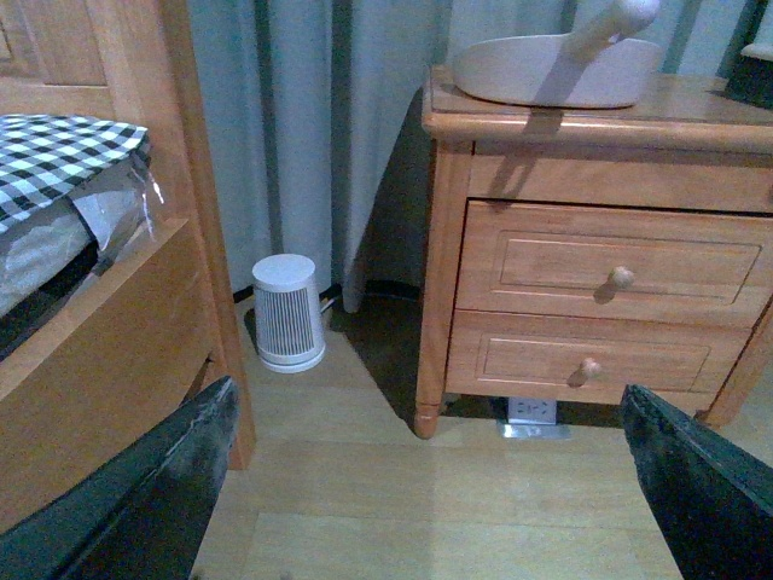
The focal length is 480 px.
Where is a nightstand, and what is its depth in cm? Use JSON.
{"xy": [604, 218], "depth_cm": 55.1}
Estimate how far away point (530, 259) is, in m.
0.586
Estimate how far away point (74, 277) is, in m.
0.373
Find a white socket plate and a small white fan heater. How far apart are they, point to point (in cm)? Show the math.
White socket plate: at (532, 412), depth ≈ 83.1 cm
Small white fan heater: at (288, 312), depth ≈ 86.5 cm
Offset across the image ≈ 46.1 cm
Depth offset = 86.5 - 83.1 = 3.4 cm
Total distance = √(offset across the image² + depth offset²) = √(46.1² + 3.4²) = 46.2 cm
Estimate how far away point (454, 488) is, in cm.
70.7
